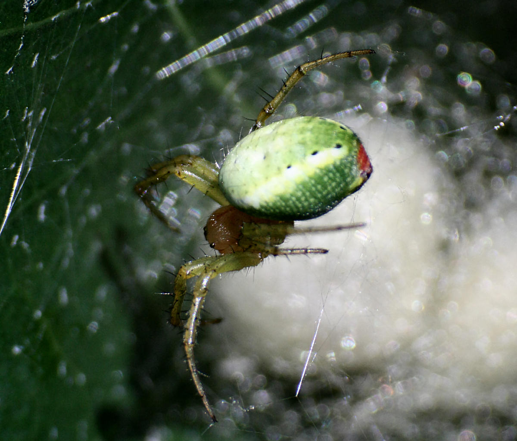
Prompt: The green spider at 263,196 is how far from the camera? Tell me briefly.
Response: About 0.020 m.

